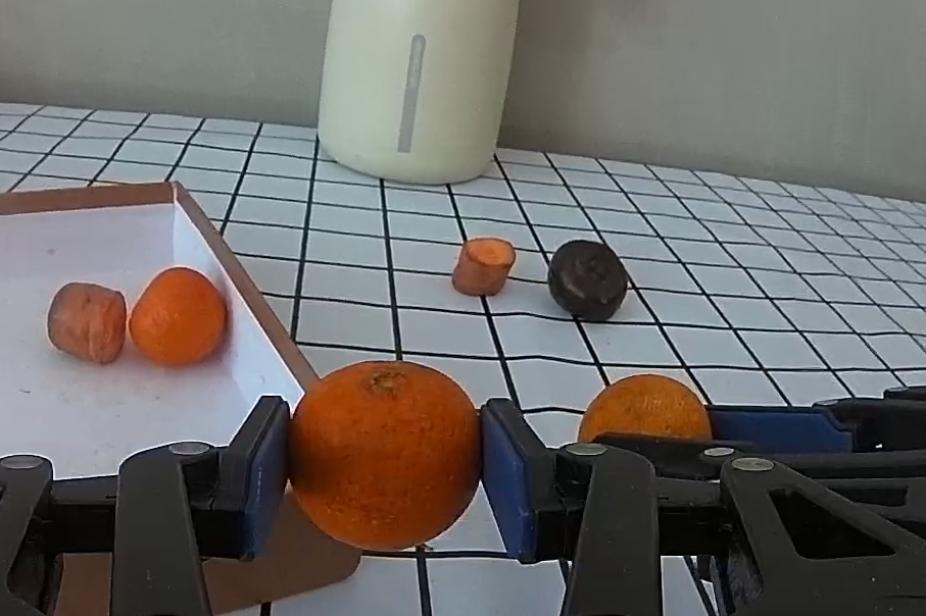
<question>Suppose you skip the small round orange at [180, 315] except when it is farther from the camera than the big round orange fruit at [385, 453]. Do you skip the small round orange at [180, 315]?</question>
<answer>no</answer>
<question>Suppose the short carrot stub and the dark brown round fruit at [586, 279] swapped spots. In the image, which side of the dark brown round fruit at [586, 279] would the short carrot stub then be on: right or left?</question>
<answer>right</answer>
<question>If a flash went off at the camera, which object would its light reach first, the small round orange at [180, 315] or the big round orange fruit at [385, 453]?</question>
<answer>the big round orange fruit</answer>
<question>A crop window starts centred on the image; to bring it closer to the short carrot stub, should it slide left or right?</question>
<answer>left</answer>
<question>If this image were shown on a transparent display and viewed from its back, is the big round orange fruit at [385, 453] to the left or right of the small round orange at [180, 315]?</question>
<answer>left</answer>
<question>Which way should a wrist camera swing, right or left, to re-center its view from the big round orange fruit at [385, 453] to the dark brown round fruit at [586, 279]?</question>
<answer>right</answer>
